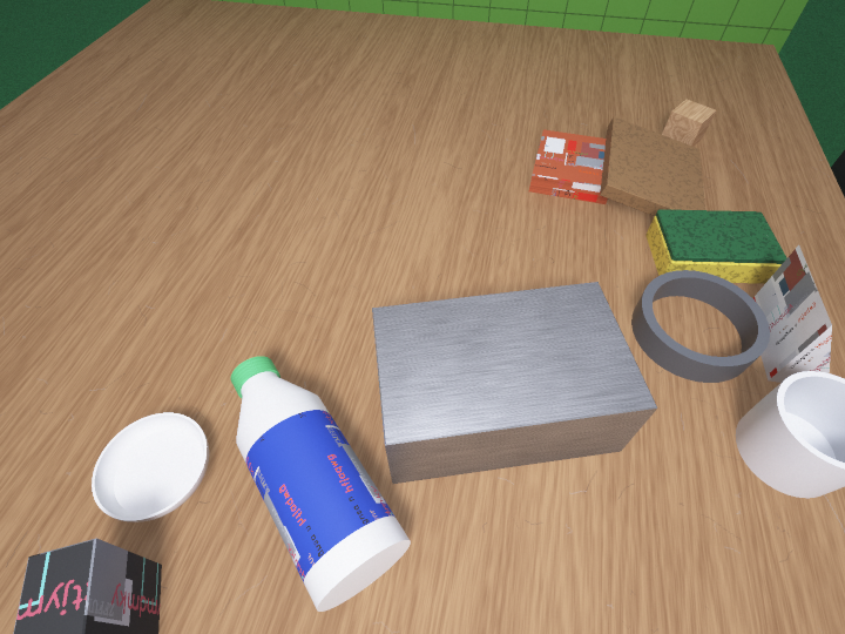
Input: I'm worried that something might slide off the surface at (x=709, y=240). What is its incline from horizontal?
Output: 0 deg
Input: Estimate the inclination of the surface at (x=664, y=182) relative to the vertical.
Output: 77 deg
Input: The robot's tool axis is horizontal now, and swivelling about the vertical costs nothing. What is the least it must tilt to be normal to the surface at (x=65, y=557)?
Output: 90 deg
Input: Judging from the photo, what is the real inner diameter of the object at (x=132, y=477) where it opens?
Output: 68mm
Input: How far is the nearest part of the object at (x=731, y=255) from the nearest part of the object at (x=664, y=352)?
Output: 7mm
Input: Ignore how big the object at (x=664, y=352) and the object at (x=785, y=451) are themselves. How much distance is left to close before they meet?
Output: 25mm
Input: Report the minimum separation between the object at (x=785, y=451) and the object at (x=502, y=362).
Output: 80mm
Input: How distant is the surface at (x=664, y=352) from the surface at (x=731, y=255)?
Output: 113mm
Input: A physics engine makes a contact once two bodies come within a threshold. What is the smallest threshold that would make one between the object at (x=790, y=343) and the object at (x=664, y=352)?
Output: 4mm
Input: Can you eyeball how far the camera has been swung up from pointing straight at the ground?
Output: 37 deg
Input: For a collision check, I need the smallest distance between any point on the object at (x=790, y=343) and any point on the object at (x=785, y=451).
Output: 23mm
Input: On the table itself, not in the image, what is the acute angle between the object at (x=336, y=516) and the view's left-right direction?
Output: 55 deg
